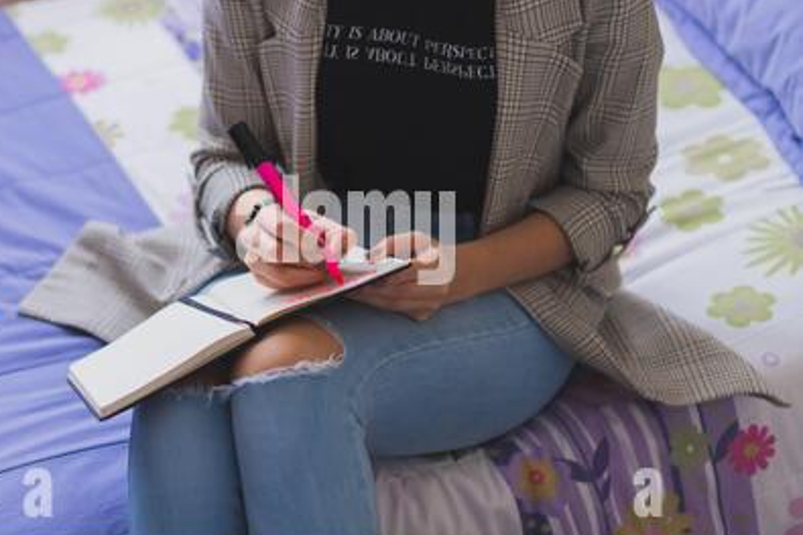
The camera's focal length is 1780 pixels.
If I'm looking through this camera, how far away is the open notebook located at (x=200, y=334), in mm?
1266 millimeters.
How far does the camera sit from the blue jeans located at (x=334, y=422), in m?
It's 1.227 meters away.
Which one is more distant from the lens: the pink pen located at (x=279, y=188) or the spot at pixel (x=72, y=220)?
The spot at pixel (x=72, y=220) is the more distant one.
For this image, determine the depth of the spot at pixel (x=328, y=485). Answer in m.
About 1.202 meters.
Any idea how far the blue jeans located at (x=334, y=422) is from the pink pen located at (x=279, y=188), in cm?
Just about 22.2 centimeters.
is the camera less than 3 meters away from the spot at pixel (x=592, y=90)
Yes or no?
Yes
